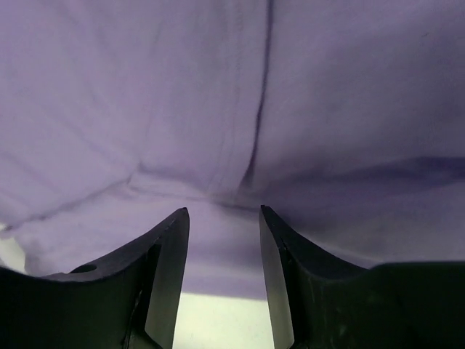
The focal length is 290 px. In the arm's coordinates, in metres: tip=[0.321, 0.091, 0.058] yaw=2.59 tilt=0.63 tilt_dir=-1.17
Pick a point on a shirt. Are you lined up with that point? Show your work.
Shirt: at (240, 130)
Where the gripper would land if it went straight down: (240, 195)
Gap right in the image ≈ 0.002 m
Gap up in the image ≈ 0.040 m
Image right, in the arm's axes = (cos(yaw), sin(yaw)) = (cos(2.59), sin(2.59)) = (-0.852, 0.524)
Image up, in the arm's axes = (-sin(yaw), cos(yaw)) = (-0.524, -0.852)
Move = gap right × image right + gap up × image up = 0.002 × (-0.852, 0.524) + 0.040 × (-0.524, -0.852) = (-0.023, -0.033) m
Goal = tip + move = (0.321, 0.091) + (-0.023, -0.033) = (0.298, 0.058) m
Distance to move = √((-0.023)² + (-0.033)²) = 0.040 m
Lined up (within 0.02 m)? 0.040 ≥ 0.02, so no
